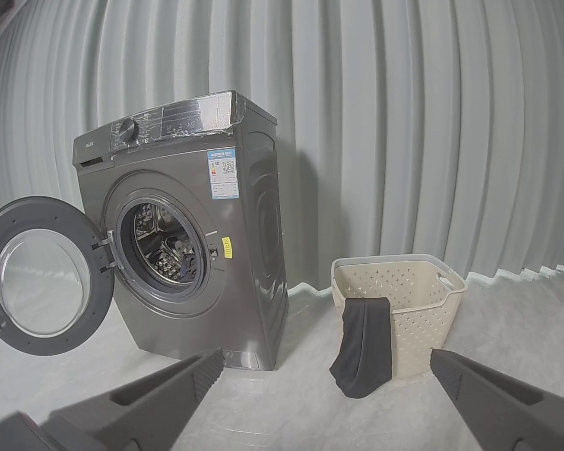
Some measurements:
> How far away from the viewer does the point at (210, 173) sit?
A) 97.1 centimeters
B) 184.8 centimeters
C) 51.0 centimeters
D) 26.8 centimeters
C) 51.0 centimeters
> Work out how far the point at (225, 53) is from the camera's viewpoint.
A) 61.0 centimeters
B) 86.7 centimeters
B) 86.7 centimeters
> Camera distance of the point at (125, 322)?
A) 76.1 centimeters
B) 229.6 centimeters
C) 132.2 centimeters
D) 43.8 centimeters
A) 76.1 centimeters
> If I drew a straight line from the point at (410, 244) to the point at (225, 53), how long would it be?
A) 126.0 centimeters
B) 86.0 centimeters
A) 126.0 centimeters
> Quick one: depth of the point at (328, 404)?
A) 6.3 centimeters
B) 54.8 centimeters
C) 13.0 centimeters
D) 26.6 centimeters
B) 54.8 centimeters
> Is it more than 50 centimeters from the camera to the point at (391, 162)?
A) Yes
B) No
A) Yes
